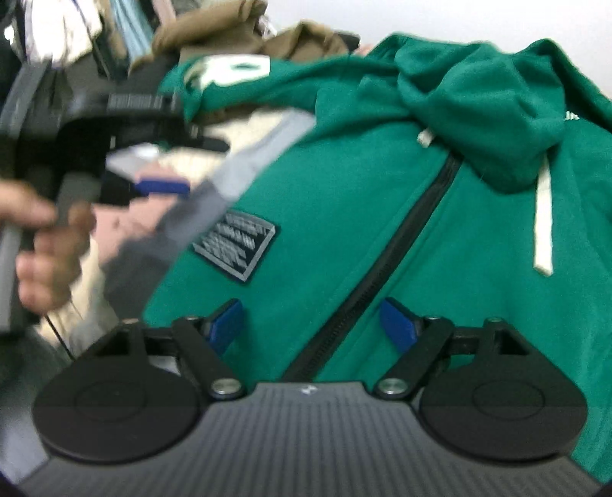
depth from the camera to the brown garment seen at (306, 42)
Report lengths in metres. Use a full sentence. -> The camera is 0.528 m from the brown garment seen at (306, 42).
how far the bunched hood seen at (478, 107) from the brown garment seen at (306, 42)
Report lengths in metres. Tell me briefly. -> Roughly 0.480 m.
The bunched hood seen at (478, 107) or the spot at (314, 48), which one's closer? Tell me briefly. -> The bunched hood seen at (478, 107) is closer.
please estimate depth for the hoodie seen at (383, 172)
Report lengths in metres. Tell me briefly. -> That's 0.247 m.
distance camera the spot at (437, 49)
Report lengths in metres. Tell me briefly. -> Estimated at 0.310 m.
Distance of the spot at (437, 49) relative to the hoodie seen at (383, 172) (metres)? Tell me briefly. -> I'd say 0.251 m.
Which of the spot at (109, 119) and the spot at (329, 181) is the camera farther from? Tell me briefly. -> The spot at (329, 181) is the farther one.
